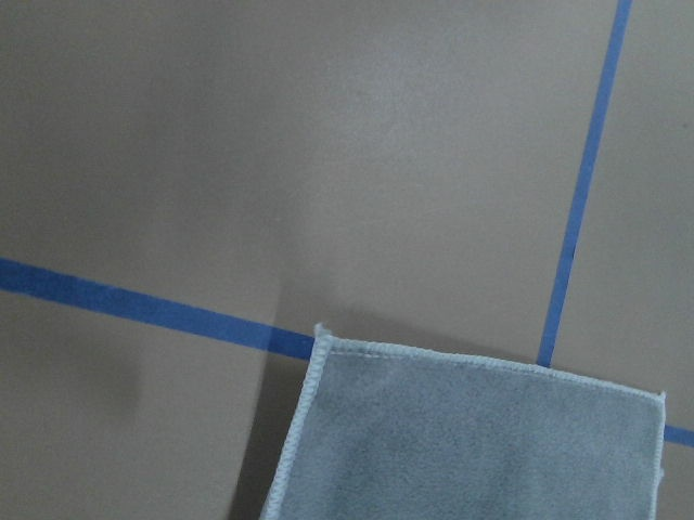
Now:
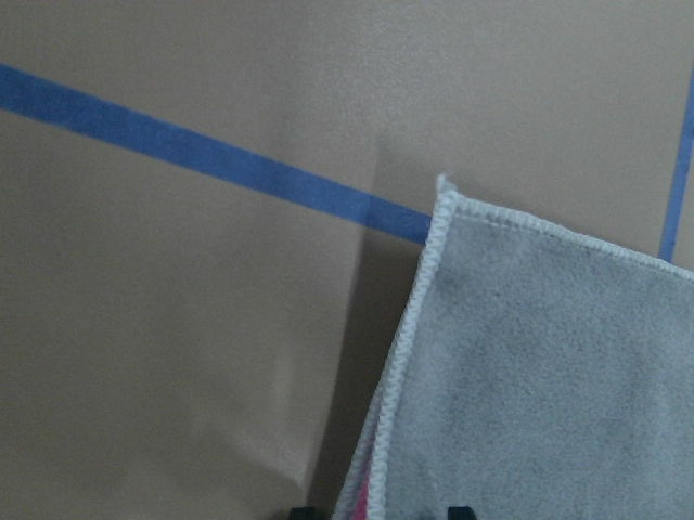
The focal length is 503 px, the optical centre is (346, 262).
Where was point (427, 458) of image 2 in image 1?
out of view
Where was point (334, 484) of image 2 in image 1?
out of view
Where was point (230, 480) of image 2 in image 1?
out of view
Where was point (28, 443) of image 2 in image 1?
out of view
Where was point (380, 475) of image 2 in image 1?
out of view
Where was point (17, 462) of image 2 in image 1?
out of view
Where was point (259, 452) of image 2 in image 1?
out of view
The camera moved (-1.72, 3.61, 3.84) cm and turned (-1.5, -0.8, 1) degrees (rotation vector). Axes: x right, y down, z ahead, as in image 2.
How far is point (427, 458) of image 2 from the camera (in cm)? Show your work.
Same point in image 1: out of view, so can't triangulate
Estimated depth ≈ 17.1 cm
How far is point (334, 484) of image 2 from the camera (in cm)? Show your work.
Same point in image 1: out of view, so can't triangulate
Estimated depth ≈ 16.1 cm
